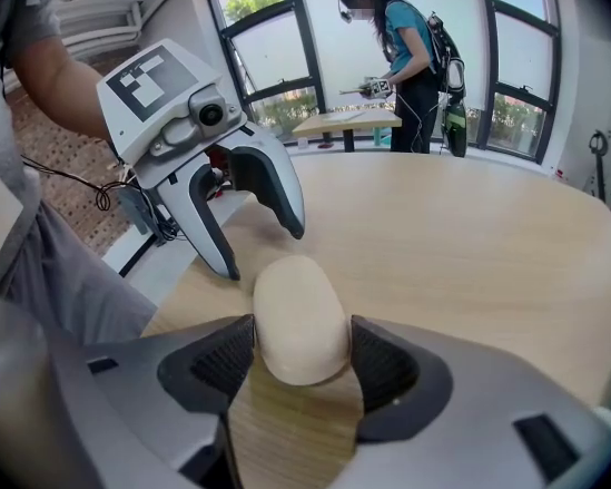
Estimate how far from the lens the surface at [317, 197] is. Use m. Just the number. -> 0.234
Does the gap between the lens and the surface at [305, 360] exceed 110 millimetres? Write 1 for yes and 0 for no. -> 0
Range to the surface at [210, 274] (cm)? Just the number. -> 17.3
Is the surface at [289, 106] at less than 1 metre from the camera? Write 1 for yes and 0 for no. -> 0
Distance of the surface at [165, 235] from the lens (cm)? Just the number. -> 171.1
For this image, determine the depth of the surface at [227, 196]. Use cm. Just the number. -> 220.4
